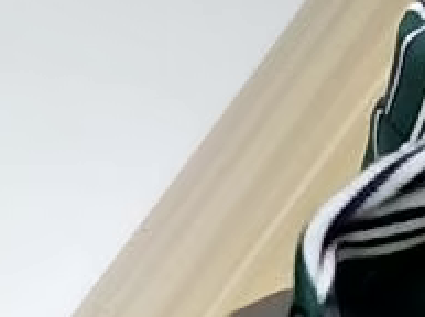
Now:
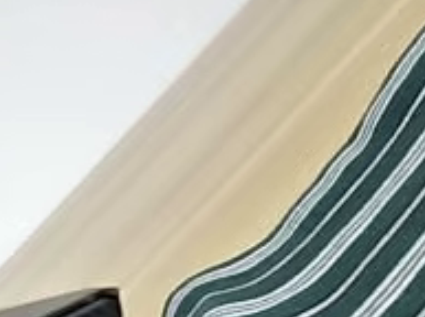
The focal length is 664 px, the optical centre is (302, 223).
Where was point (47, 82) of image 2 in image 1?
[30, 292]
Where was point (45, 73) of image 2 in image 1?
[28, 284]
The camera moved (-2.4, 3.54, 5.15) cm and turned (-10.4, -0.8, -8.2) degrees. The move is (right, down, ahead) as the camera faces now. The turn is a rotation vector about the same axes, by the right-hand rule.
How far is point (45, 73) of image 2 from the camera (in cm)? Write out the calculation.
Match in image 1: (28, 284)
Lens distortion: small
Without the rotation = (28, 284) rotated by (10.4, 0.8, 8.2) degrees = (40, 124)
Shift in y = 124 - 73 = 51 px
Pixels from centre = 124 - 223 = -99 px
Depth = (focal length · move down - pixels from centre · move ahead) / shift = (664 · 3.54 - (-99) · 5.15) / 51 = (2350.56 - (-509.85)) / 51 = 2860.41 / 51 = 56.1 cm
